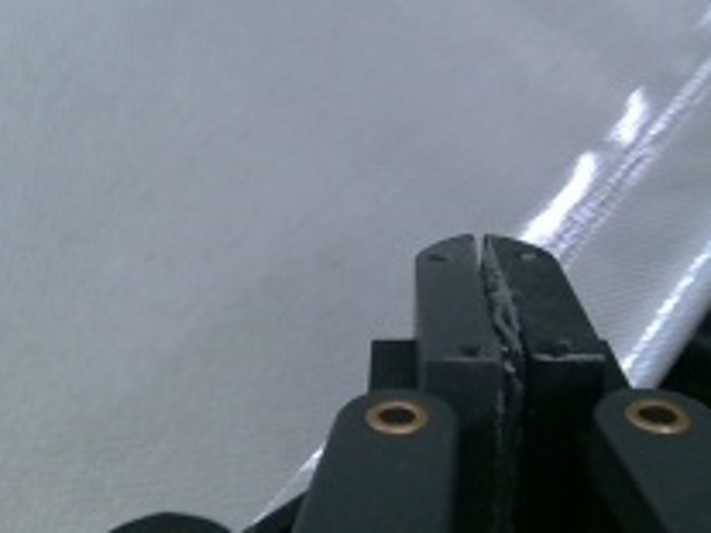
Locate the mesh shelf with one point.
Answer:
(25,135)

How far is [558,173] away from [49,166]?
0.357 ft

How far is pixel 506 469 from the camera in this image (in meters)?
0.09

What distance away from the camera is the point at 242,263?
0.519 ft

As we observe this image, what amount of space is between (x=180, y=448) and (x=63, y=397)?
0.03 metres

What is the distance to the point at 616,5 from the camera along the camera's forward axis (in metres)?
0.17

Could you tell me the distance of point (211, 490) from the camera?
0.14 meters

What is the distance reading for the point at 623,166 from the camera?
15.6 cm

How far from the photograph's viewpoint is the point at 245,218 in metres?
0.16

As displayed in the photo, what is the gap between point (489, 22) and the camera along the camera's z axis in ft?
0.58

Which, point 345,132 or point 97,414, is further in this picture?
point 345,132

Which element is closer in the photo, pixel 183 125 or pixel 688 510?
pixel 688 510

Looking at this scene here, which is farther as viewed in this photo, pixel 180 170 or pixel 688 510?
pixel 180 170

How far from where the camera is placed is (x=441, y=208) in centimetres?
16.3

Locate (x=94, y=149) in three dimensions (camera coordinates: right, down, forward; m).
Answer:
(-0.055, -0.025, 0.164)

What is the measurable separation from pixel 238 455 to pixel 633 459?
93 millimetres

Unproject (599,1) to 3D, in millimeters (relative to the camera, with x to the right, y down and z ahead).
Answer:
(58, -63, 176)
